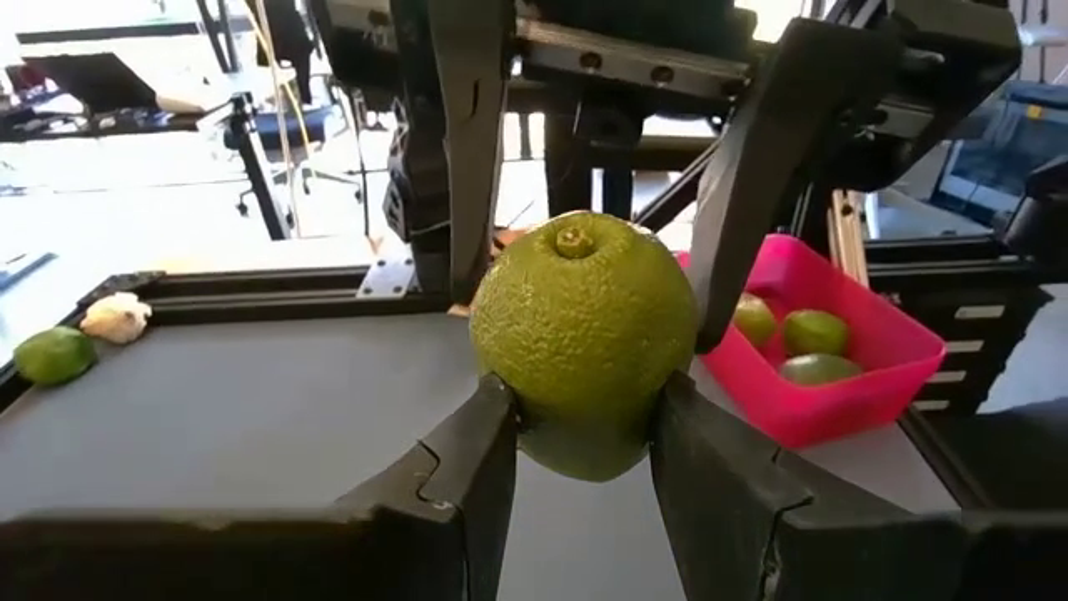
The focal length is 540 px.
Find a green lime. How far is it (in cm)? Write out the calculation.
Position in the image: (57, 353)
Endpoints: (42, 333), (66, 380)
Apparent span = sqrt((66 - 42)^2 + (380 - 333)^2) = 53 px
Actual span ≈ 4.6 cm
Distance = focal length * actual span / apparent span = 540 * 4.6 / 53 = 46.9 cm
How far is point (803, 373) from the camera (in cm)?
38.1
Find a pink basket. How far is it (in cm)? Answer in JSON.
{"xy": [803, 414], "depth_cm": 35.2}
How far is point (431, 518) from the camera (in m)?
0.052
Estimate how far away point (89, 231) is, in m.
2.771
